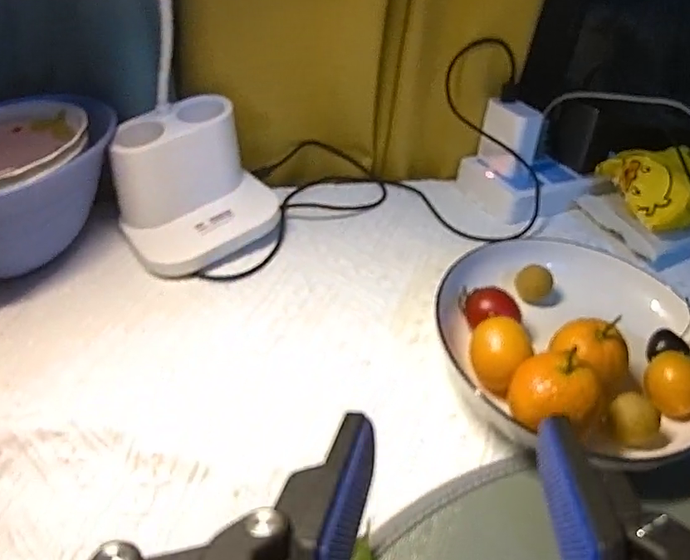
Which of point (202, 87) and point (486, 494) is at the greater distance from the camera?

Point (202, 87)

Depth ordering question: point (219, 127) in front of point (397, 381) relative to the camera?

No

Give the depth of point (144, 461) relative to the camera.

207 millimetres

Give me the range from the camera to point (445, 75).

367 millimetres

